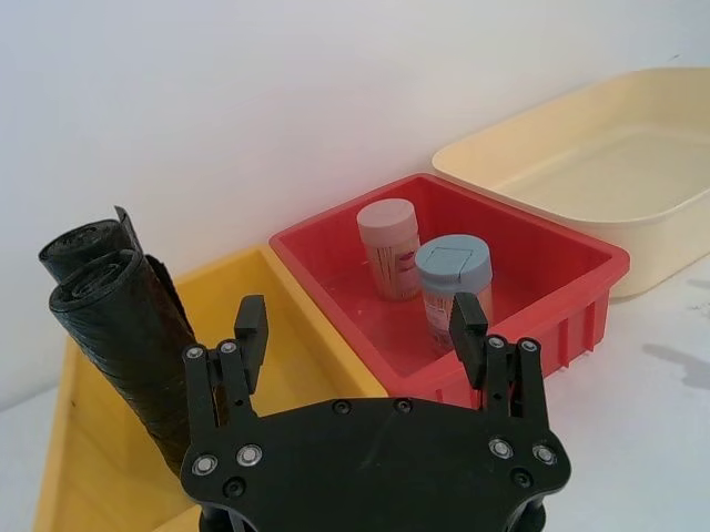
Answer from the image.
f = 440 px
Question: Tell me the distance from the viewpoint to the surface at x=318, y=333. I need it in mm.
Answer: 281

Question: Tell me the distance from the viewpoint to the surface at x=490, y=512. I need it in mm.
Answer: 87

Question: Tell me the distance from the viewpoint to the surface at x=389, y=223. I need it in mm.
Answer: 356

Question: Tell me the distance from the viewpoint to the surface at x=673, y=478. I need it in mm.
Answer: 227

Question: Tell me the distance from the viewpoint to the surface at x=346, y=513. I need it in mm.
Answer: 87

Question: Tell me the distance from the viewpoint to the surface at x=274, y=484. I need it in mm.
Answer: 93

